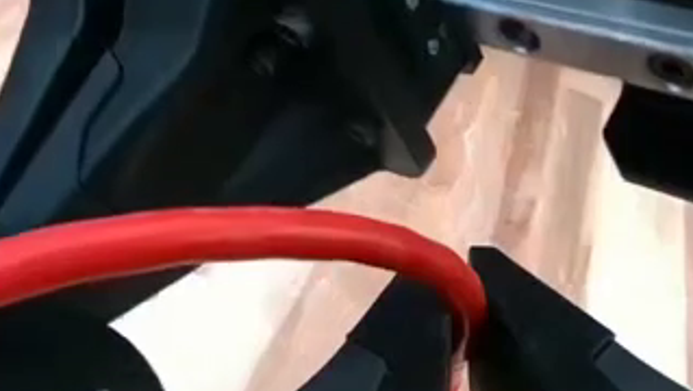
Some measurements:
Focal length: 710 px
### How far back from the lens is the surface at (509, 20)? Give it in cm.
9.2 cm from the camera.

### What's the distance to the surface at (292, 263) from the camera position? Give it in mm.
The surface at (292, 263) sits about 319 mm away.

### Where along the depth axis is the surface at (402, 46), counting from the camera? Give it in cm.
10.3 cm from the camera.

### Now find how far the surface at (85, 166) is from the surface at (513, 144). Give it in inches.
Estimated: 13.2 in.

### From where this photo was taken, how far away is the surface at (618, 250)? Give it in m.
0.369 m or so.

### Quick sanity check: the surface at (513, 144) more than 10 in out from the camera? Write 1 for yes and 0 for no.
1

